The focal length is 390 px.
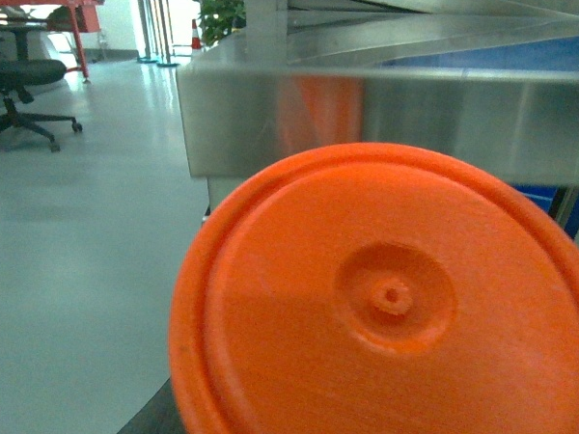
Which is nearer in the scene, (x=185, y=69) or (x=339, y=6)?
(x=185, y=69)

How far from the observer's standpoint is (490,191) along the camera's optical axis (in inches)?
2.96

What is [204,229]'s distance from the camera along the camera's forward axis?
0.078 metres

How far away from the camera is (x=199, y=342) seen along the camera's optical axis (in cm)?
7.0

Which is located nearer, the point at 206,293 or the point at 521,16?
the point at 206,293

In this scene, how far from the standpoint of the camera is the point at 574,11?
670 mm

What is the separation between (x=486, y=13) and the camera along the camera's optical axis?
0.642 meters

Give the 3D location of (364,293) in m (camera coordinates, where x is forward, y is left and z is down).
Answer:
(0.074, -0.014, 0.015)

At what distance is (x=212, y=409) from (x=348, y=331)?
27 millimetres

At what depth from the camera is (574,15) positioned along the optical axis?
66.9 cm

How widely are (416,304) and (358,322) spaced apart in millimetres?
12

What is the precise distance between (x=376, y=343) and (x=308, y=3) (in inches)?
27.44

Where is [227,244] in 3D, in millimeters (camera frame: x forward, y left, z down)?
(77, 12, 5)

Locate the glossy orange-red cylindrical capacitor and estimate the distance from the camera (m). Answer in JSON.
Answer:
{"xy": [391, 306], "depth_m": 0.072}

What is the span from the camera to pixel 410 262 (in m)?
0.076

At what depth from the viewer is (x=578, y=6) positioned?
2.193 ft

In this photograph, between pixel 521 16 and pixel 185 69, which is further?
pixel 521 16

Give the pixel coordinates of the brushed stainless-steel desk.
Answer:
(420,122)
